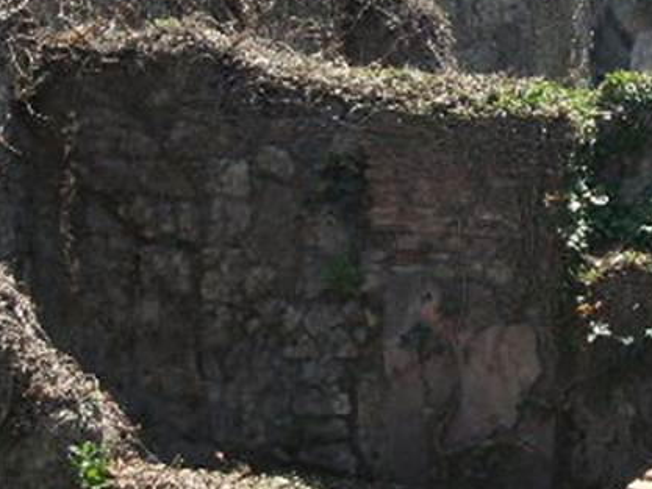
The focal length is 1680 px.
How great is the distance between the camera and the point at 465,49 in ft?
61.0

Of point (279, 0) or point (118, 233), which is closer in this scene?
point (118, 233)

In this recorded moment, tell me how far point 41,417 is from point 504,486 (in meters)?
3.08

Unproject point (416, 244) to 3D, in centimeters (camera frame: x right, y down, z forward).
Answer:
(44, 0, 822)

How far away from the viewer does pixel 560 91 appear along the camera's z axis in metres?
8.45

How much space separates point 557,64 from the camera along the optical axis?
17735 millimetres

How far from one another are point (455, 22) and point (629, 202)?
10637mm

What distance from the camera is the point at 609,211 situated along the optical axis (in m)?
8.24

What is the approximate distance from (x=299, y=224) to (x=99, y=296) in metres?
1.06

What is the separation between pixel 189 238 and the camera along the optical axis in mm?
8480

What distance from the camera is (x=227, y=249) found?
846 centimetres

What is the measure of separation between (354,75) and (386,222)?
0.81m

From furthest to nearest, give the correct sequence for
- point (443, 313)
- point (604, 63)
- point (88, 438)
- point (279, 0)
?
point (604, 63) > point (279, 0) > point (443, 313) > point (88, 438)

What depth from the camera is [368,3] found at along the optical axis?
13.0m

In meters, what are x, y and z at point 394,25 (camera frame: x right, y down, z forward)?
(0.54, -1.68, 13.11)

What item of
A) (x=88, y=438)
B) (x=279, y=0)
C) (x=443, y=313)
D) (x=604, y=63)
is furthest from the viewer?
(x=604, y=63)

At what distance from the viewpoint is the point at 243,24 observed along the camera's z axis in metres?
10.9

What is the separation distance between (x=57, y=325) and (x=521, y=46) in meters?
10.9

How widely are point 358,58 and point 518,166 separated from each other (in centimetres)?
505

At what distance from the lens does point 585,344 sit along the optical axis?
7934 mm

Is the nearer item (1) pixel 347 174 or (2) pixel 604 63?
(1) pixel 347 174

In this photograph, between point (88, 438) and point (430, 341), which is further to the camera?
point (430, 341)

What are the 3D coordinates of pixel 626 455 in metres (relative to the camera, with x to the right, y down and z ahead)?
(1.43, 1.01, 7.93)
